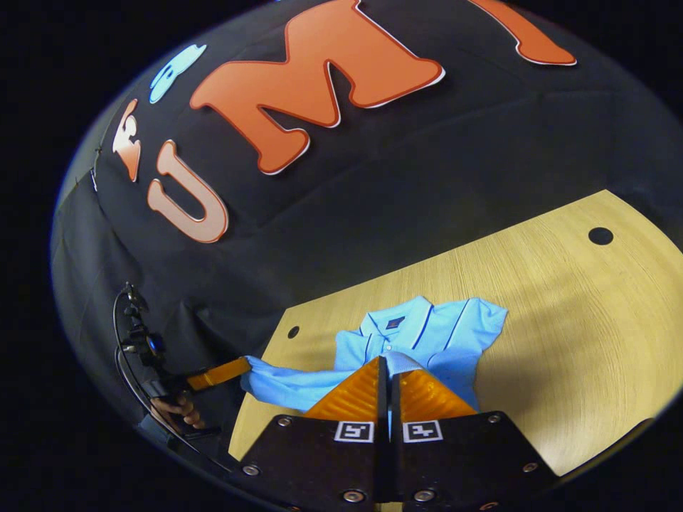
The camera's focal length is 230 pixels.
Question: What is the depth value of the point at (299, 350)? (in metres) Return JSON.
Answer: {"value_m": 0.555}

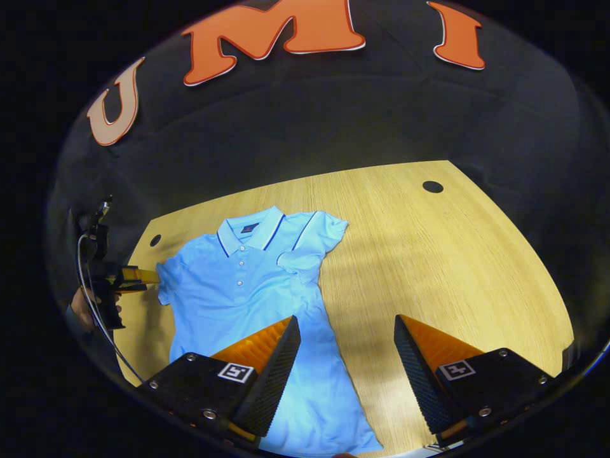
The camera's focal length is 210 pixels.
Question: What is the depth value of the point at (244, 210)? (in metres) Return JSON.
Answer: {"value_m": 0.519}

